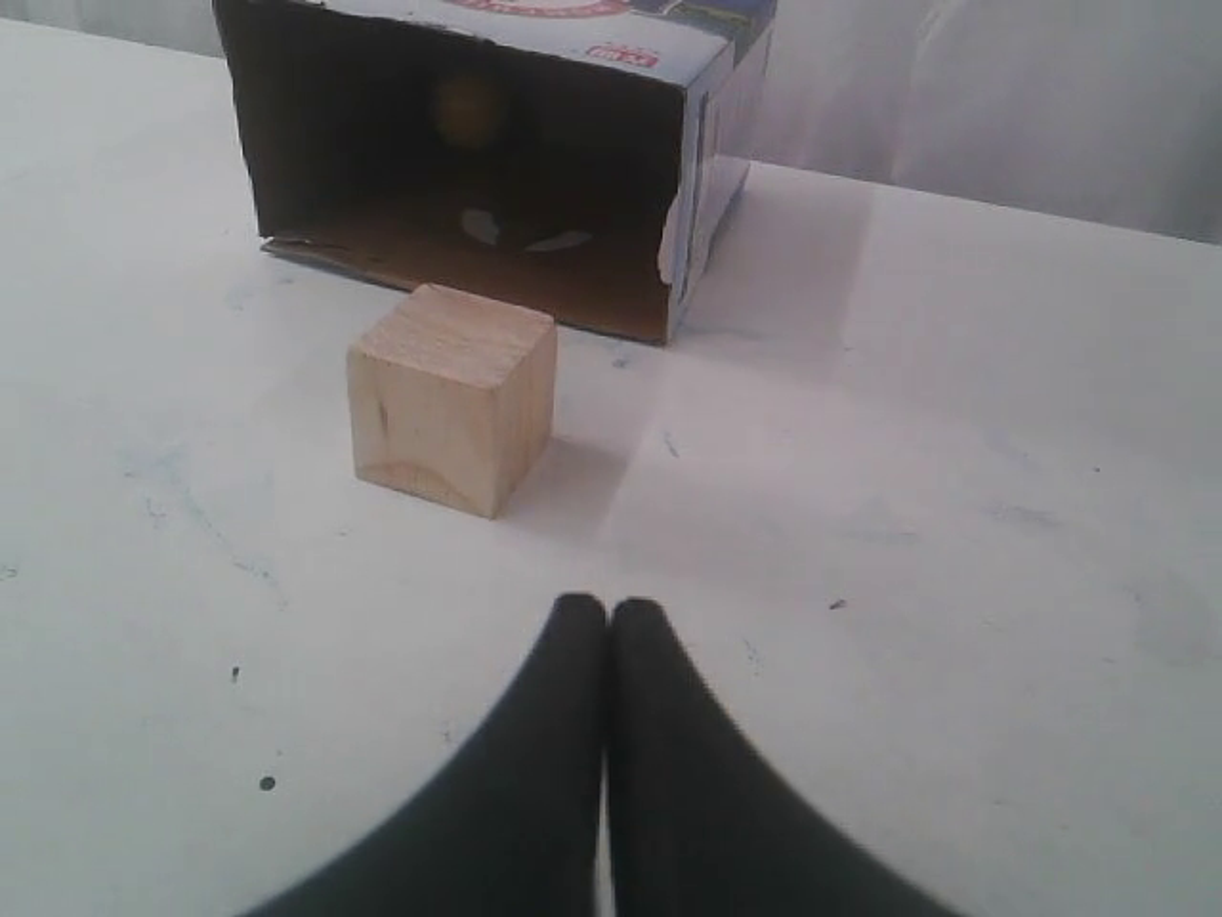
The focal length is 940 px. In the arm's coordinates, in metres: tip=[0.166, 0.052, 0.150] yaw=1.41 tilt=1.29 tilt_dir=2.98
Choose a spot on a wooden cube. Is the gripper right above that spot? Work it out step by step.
Wooden cube: at (451, 377)
Going straight down, the gripper lands: below the picture
Gap right in the picture ~ -0.051 m
Gap up in the picture ~ 0.195 m
Picture right, in the arm's axes = (cos(yaw), sin(yaw)) = (cos(1.41), sin(1.41)) = (0.160, 0.987)
Picture up, in the arm's axes = (-sin(yaw), cos(yaw)) = (-0.987, 0.160)
Move = gap right * picture right + gap up * picture up = -0.051 * (0.160, 0.987) + 0.195 * (-0.987, 0.160) = (-0.201, -0.019) m
Goal = tip + move = (0.166, 0.052) + (-0.201, -0.019) = (-0.035, 0.033) m
Distance to move = sqrt((-0.201)**2 + (-0.019)**2) = 0.202 m
Lined up (within 0.02 m)? 0.202 >= 0.02, so no
